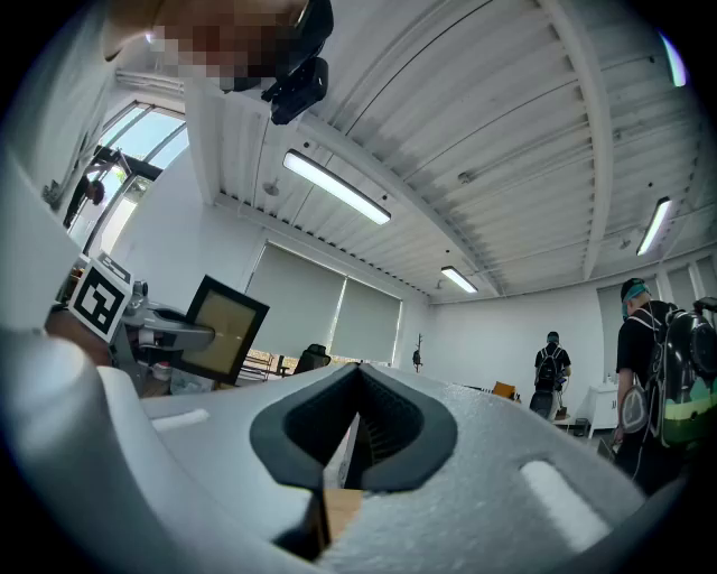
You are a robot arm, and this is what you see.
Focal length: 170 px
range to pixel (415, 161): 4 feet.
pixel (382, 203) range from camera: 6 feet.
pixel (306, 294) vs pixel (269, 193) farther: Pixel (306, 294).
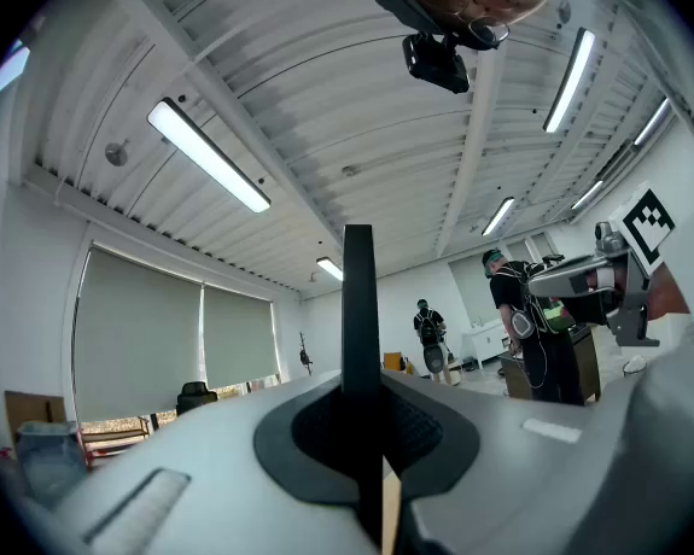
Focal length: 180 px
range to pixel (322, 155): 5 feet.
pixel (485, 320) range from camera: 11 feet.
pixel (244, 290) vs pixel (287, 329) farther: Pixel (287, 329).
